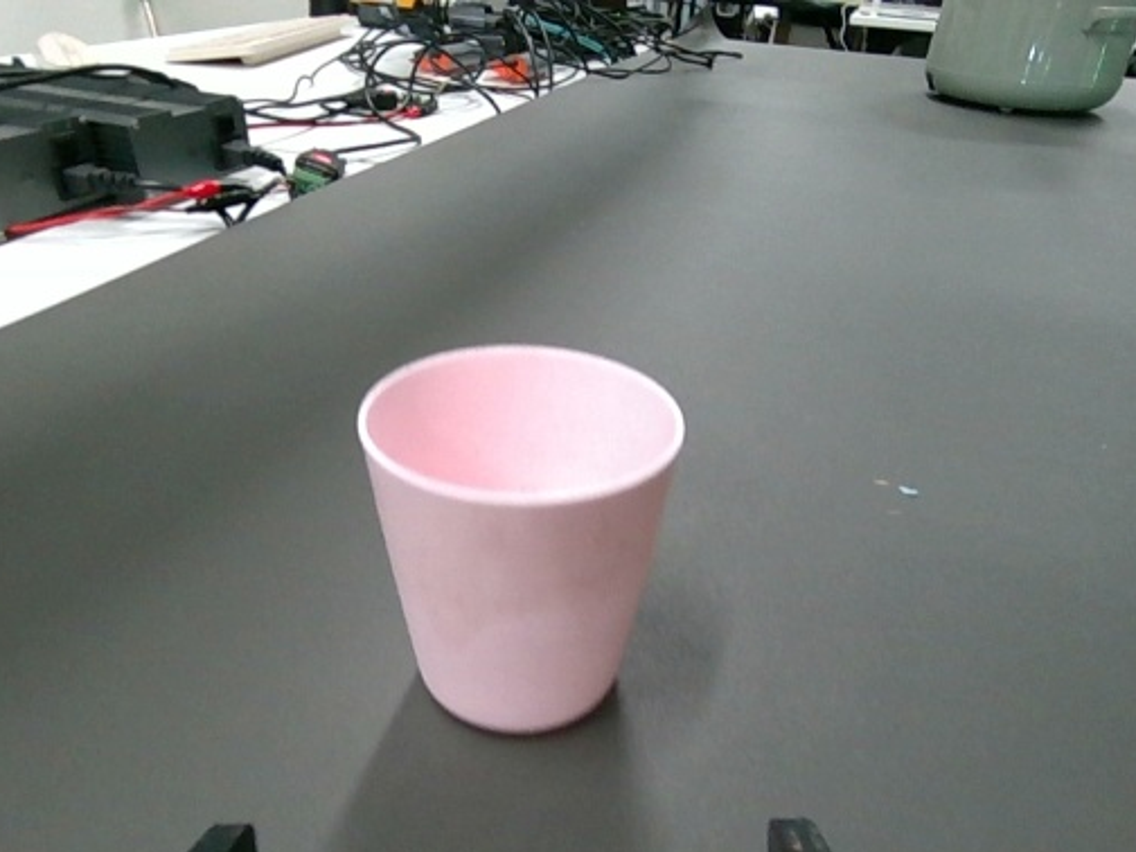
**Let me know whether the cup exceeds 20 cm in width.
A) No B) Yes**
A)

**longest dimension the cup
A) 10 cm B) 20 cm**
A)

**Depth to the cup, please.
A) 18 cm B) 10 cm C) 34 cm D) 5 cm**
A)

